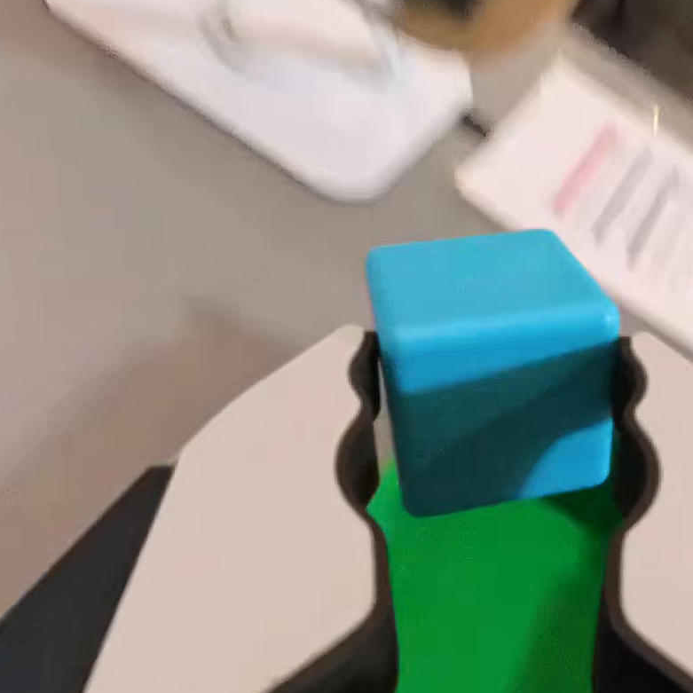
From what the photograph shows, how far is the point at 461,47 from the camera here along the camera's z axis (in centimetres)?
29.9

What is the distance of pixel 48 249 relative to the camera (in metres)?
0.37

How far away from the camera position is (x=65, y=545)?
30.1 cm

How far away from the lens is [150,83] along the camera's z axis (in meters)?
0.44

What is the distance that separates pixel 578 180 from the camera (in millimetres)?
469
